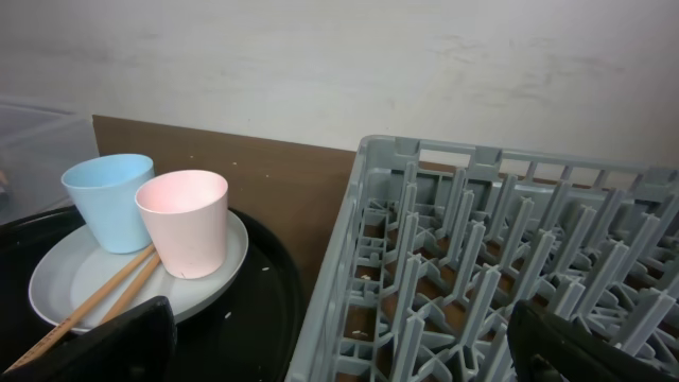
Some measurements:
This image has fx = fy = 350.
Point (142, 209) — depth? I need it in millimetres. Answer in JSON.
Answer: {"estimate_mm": 271}
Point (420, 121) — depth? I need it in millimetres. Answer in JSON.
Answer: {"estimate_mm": 585}
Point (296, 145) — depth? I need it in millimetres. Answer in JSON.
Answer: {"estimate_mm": 650}
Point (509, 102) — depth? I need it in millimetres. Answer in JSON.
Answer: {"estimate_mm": 537}
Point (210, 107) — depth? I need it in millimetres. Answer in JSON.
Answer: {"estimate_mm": 673}
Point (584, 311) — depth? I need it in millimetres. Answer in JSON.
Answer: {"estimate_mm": 298}
